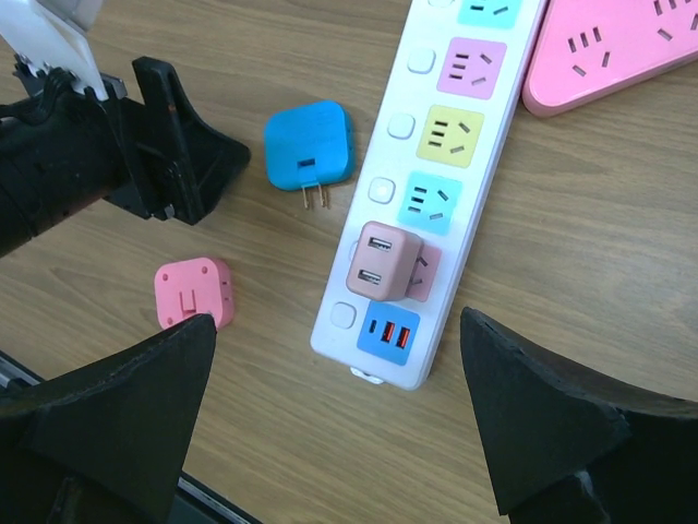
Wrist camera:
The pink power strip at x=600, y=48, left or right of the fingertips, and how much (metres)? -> Right by 0.141 metres
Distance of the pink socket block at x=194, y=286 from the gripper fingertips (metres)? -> 0.224 metres
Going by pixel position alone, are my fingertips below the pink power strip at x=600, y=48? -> Yes
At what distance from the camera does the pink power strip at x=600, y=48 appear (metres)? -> 0.230 metres
